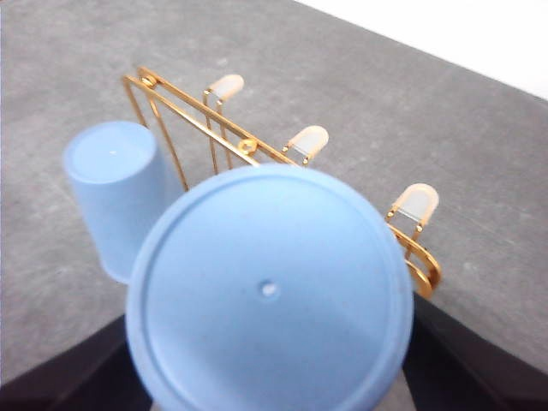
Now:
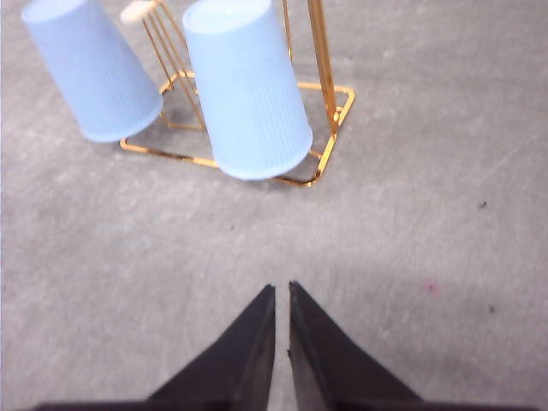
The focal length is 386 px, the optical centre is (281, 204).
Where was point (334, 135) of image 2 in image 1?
hidden
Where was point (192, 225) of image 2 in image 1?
out of view
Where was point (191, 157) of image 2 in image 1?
hidden
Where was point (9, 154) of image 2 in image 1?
[25, 205]
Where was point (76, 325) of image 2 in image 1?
out of view
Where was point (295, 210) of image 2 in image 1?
out of view
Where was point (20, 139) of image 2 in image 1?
[43, 188]
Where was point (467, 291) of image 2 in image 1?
out of view
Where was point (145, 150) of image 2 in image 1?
hidden
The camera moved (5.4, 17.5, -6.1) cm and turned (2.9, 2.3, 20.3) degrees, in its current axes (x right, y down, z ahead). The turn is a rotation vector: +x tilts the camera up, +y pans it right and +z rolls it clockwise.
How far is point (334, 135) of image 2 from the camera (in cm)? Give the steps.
In image 1: hidden, so can't triangulate
Depth by eye ≈ 35.5 cm
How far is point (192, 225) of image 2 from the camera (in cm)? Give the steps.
In image 1: out of view, so can't triangulate
Depth by eye ≈ 33.4 cm
